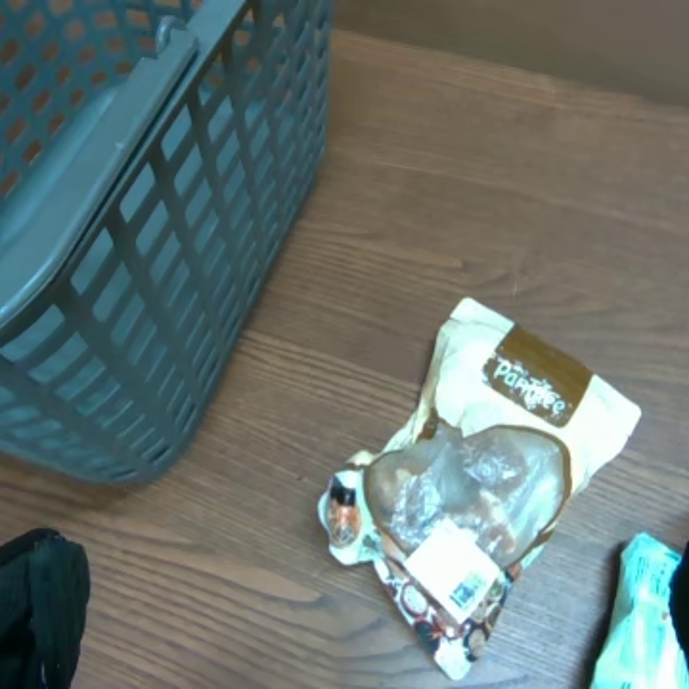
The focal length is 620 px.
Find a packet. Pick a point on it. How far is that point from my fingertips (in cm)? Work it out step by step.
Where the fingertips would meet: at (367, 566), depth ≈ 9.5 cm
Packet: at (441, 508), depth ≈ 38.7 cm
Forward = object depth - fingertip depth = 38.7 - 9.5 = 29.2 cm
Right of the fingertips ≈ 4.3 cm
Down from the fingertips ≈ 6.7 cm
Total distance = √(forward² + right² + down²) = √(29.2² + 4.3² + 6.7²) = 30.3 cm
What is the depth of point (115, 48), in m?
0.564
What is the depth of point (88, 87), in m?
0.582
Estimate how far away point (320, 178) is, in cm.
56.7
